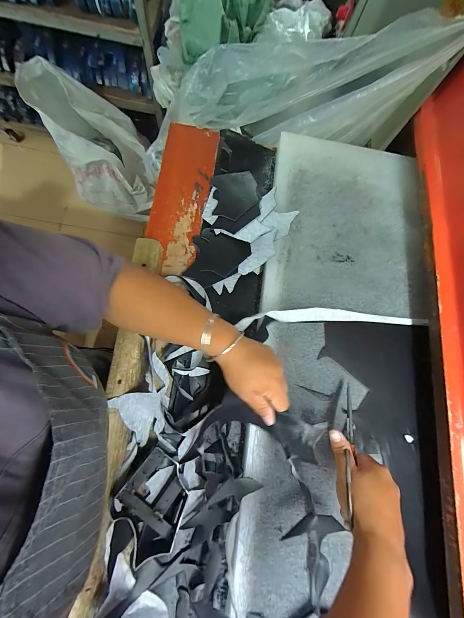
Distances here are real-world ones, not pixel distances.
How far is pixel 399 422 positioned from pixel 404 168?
1.717 ft

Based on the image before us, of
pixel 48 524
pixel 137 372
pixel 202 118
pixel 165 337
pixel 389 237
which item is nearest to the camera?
pixel 48 524

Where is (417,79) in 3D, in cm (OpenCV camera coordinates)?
(34.0, -42.1, 44.9)

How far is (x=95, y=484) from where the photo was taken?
224 mm

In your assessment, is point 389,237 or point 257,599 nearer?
point 257,599

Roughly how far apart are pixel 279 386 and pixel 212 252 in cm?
28.5

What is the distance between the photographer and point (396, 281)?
19.17 inches

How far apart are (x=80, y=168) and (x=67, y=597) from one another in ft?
4.371

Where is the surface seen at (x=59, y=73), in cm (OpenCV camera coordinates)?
(-66.8, -91.2, 94.6)

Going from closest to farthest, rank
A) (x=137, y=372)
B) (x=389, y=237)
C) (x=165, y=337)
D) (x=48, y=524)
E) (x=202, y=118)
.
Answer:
(x=48, y=524) → (x=165, y=337) → (x=137, y=372) → (x=389, y=237) → (x=202, y=118)

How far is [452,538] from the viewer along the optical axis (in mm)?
345

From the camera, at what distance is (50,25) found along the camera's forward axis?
84.2 cm

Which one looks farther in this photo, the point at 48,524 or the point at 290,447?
the point at 290,447

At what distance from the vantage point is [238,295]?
488 mm

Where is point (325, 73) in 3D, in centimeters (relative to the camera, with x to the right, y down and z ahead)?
(20.8, -52.2, 54.3)

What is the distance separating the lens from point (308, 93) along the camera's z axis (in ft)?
1.805

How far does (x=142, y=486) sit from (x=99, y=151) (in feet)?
3.899

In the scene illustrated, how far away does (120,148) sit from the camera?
47.52 inches

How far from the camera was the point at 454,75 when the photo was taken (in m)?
0.455

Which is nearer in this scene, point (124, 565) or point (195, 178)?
point (124, 565)

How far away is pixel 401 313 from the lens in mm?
471

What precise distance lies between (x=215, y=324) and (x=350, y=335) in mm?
277

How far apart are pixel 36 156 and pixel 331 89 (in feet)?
5.589
